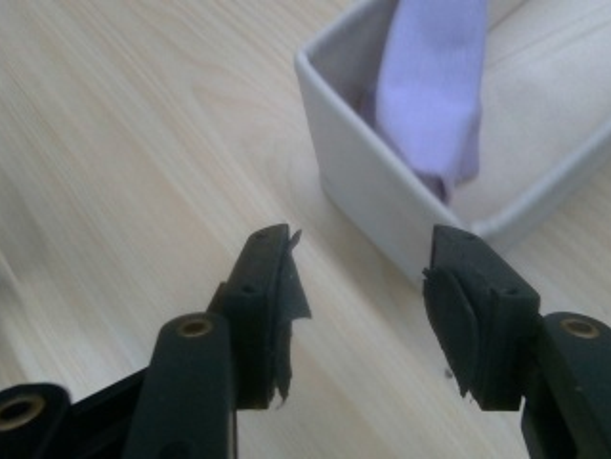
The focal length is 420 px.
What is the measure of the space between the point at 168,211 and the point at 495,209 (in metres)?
0.20

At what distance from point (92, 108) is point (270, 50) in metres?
0.13

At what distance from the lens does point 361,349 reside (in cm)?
22.3

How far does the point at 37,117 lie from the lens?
0.30m

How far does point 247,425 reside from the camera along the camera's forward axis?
0.22 metres

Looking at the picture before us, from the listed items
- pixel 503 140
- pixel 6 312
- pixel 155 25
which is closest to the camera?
pixel 503 140

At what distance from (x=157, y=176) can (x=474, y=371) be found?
24.3 centimetres

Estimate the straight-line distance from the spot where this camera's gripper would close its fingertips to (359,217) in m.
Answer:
0.11

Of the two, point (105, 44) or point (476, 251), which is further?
point (105, 44)

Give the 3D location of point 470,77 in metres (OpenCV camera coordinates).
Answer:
(0.063, -0.058, 0.156)

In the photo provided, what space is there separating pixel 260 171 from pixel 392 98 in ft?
0.40

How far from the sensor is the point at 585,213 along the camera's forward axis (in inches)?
8.84

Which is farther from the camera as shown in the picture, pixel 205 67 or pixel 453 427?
pixel 205 67

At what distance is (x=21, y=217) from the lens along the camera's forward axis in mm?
280

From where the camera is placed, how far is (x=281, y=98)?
0.27m

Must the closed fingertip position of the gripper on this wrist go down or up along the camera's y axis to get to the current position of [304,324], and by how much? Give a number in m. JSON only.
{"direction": "down", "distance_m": 0.046}

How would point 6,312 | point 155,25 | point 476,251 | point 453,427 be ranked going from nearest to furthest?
point 476,251, point 453,427, point 6,312, point 155,25

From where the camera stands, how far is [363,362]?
0.22 metres

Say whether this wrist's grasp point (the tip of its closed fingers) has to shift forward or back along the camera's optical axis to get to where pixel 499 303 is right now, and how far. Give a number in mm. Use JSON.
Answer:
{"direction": "back", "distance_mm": 44}

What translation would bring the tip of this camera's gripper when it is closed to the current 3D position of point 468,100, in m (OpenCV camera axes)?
(0.049, -0.056, 0.043)

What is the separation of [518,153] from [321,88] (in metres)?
0.15

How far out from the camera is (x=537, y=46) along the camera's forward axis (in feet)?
0.84

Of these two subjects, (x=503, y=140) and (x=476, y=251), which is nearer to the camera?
(x=476, y=251)

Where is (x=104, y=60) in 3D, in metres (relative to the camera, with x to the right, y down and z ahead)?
(-0.146, -0.123, 0.306)

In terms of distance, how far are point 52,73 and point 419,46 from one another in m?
0.28

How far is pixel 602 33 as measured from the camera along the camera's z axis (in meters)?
0.25

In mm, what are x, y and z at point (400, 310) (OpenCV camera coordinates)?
(52, 44, 225)
